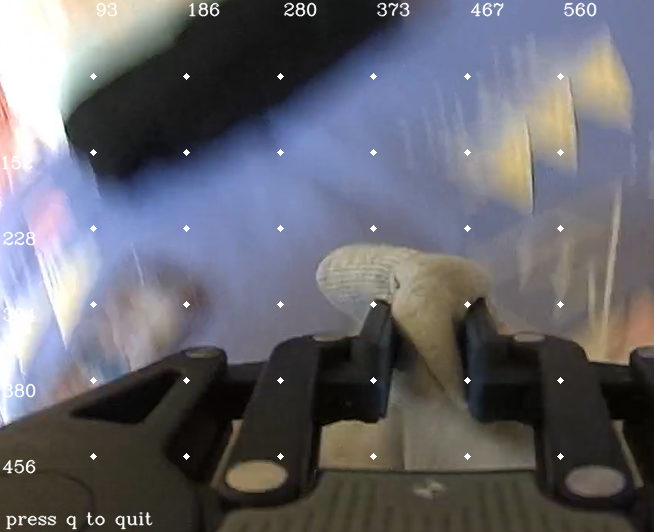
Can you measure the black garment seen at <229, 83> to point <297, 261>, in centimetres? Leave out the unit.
17.3
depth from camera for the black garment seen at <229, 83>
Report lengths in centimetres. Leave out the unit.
42.1
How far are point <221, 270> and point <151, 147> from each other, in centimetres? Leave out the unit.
12.1
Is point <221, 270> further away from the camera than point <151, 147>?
Nope.
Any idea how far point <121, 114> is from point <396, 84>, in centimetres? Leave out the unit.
21.7
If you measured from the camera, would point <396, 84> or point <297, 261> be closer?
point <297, 261>
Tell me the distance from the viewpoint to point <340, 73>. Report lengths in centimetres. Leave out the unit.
42.5
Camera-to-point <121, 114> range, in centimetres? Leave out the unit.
42.7
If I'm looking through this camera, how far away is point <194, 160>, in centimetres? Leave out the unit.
43.5
